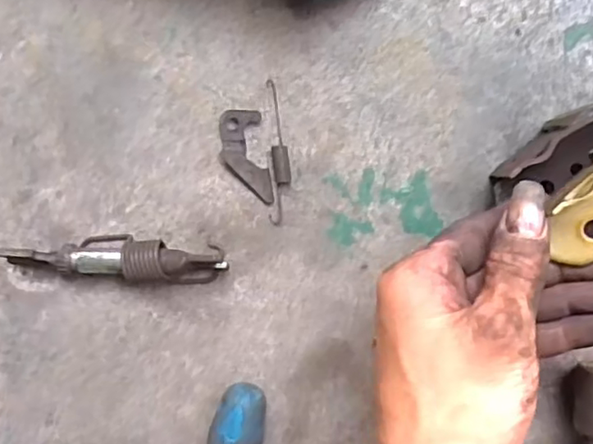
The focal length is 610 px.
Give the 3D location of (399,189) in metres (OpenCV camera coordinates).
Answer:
(0.056, -0.017, 0.331)

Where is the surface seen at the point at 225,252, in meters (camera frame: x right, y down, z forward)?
(-0.040, 0.017, 0.343)

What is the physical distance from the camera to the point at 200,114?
0.338 m

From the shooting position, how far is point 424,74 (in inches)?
12.69

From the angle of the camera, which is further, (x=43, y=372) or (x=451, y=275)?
(x=43, y=372)

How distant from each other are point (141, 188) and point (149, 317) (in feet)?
0.244

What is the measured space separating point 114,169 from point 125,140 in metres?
0.018

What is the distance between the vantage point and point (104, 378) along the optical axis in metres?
0.359

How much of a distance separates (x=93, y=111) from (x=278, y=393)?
0.628 ft

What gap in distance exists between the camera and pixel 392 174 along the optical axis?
0.330 meters

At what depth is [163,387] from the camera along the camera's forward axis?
35.7 centimetres

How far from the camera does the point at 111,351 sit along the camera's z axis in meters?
0.357

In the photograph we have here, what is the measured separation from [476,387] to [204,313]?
0.171m

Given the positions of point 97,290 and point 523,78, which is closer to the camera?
point 523,78

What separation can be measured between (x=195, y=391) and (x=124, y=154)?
14.3 cm

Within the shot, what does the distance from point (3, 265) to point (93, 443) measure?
0.119m

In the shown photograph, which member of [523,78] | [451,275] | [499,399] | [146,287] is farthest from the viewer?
[146,287]

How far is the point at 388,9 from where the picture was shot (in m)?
0.320

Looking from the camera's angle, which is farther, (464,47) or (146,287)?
(146,287)

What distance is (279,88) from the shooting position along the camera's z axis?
331 mm

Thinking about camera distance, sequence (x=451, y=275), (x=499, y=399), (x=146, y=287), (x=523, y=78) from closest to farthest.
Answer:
(x=499, y=399) → (x=451, y=275) → (x=523, y=78) → (x=146, y=287)

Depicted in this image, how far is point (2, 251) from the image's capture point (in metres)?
0.338

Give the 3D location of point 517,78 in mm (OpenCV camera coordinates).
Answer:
(114, -74, 318)
